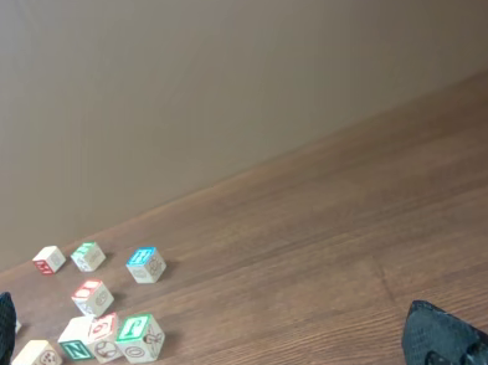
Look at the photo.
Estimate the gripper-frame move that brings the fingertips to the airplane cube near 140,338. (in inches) left 2.4 / down 8.2 / forward 7.4
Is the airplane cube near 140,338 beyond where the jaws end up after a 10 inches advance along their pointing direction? no
